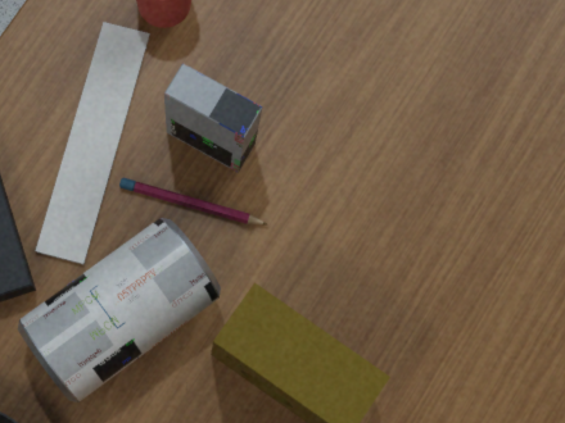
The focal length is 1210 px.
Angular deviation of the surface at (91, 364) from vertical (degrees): 49
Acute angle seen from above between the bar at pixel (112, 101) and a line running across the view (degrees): 76
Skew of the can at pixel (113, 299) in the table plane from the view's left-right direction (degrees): 38
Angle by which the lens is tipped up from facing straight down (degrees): 13
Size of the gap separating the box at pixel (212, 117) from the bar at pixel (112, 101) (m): 0.030
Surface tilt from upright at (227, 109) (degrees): 90
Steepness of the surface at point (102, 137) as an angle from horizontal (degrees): 0
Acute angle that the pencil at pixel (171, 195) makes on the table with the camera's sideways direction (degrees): 15
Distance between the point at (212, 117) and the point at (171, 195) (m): 0.094
